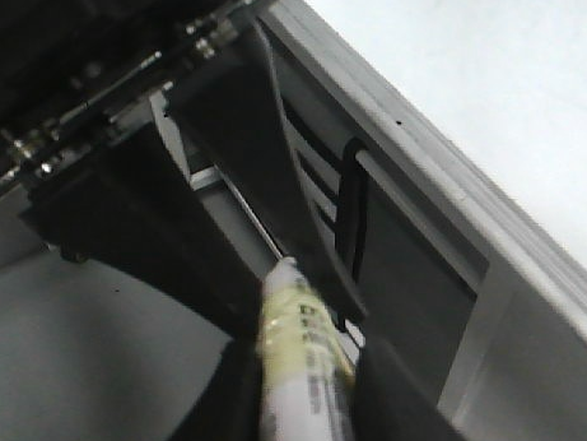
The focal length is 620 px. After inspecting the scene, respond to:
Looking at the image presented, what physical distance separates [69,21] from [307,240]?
0.212 feet

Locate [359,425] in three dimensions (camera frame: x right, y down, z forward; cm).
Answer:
(1.0, 2.9, 8.9)

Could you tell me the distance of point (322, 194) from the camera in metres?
0.54

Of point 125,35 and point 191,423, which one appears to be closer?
point 191,423

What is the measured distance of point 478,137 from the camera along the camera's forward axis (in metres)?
0.28

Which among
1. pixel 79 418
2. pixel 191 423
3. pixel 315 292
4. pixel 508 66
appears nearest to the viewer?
pixel 191 423

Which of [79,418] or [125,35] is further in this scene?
[79,418]

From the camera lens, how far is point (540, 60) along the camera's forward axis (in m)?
0.26

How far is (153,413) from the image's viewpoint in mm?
1149

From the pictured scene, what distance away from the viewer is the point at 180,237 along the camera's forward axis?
0.14 m

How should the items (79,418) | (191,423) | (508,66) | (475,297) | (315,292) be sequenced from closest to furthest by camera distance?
(191,423)
(315,292)
(508,66)
(475,297)
(79,418)

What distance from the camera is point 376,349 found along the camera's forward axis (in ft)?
0.35

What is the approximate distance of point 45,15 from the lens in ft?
0.35

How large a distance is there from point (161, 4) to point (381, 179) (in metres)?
0.33

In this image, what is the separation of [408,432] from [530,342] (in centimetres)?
29.4

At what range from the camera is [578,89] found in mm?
252

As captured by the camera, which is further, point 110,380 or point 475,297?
point 110,380

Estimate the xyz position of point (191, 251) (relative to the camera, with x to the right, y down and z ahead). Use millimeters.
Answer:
(-23, 7, 139)

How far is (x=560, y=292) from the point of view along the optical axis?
0.24 metres

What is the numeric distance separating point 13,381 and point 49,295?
7.38 inches

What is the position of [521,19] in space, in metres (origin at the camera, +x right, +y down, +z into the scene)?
(0.100, -0.088, 0.272)

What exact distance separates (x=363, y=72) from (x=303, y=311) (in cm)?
21.7

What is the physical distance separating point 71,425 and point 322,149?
88.5 cm
